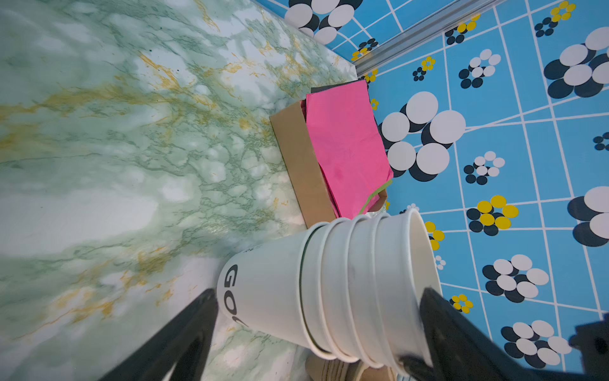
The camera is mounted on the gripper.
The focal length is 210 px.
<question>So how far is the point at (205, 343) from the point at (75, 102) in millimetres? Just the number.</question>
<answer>183</answer>
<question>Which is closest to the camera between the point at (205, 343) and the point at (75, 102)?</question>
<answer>point at (205, 343)</answer>
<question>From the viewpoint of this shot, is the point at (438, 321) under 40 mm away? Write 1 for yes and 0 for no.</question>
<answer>0</answer>
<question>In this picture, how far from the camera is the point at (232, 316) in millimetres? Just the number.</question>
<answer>179</answer>
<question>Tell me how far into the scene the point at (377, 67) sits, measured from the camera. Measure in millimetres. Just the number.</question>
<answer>613</answer>
